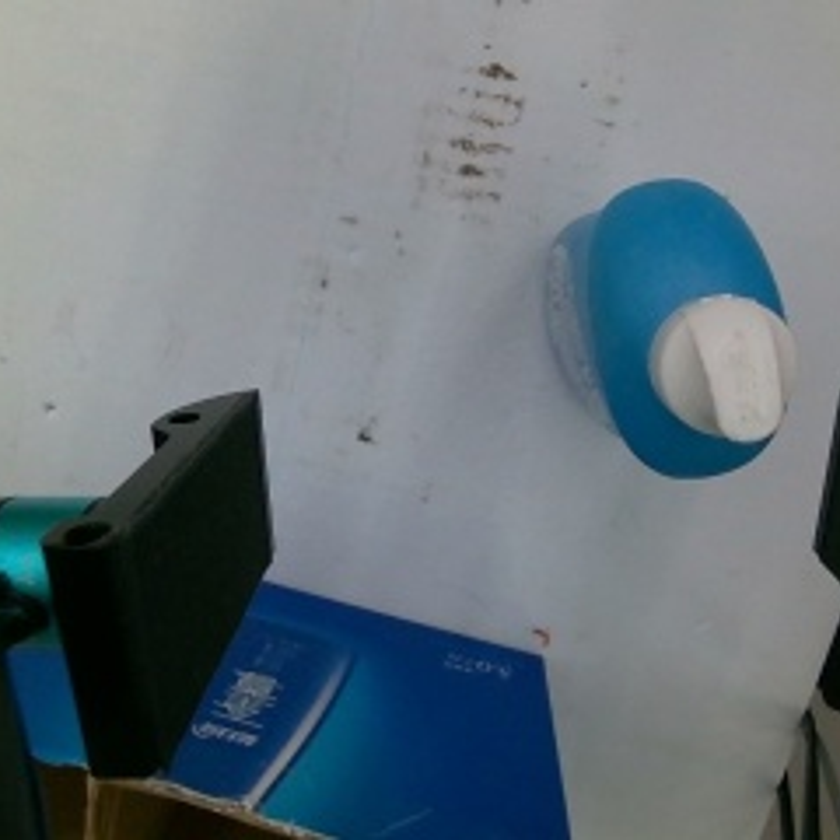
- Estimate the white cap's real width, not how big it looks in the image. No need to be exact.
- That'd be about 32 mm.
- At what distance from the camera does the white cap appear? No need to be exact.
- That's 172 mm.
